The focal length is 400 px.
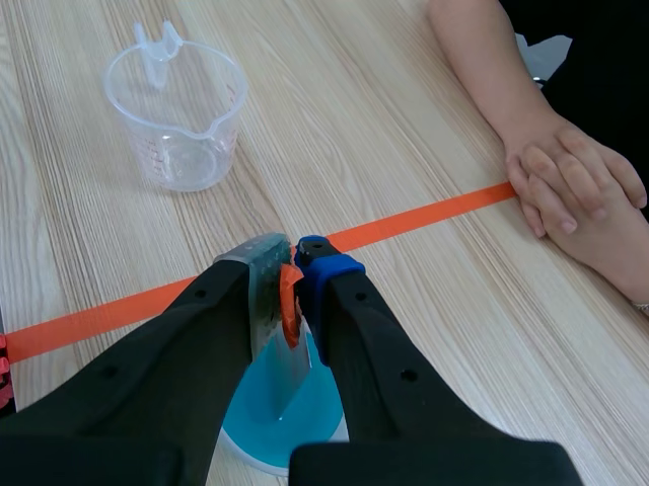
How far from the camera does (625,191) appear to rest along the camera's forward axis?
369 millimetres

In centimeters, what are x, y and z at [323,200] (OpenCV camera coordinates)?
(-0.6, -3.7, 36.3)

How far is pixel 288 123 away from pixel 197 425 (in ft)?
1.176

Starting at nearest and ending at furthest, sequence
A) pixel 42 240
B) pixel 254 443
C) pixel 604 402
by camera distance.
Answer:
pixel 254 443
pixel 42 240
pixel 604 402

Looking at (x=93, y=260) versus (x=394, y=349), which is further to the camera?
(x=93, y=260)

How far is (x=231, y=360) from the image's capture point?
9.7 cm

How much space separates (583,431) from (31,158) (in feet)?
1.608

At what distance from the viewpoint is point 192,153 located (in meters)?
0.272

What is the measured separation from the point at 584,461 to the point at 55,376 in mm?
379

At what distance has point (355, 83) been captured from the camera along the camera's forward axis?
463 mm

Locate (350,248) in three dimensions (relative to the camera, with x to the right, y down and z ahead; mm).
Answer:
(17, 7, 344)

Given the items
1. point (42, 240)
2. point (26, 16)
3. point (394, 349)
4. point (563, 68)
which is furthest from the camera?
point (563, 68)

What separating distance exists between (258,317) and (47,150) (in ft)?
1.018

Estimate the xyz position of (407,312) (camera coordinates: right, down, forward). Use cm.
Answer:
(6.3, 5.9, 32.7)

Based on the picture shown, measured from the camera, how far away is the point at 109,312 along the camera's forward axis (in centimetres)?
26.8

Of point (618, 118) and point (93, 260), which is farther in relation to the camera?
point (618, 118)

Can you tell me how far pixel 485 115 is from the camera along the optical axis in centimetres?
49.1

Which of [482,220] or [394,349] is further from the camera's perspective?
[482,220]

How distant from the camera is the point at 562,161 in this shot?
0.369 meters

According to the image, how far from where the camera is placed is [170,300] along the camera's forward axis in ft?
0.928

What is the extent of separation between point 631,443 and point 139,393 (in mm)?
399

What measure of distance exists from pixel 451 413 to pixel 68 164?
0.356 meters

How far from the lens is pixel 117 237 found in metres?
0.296
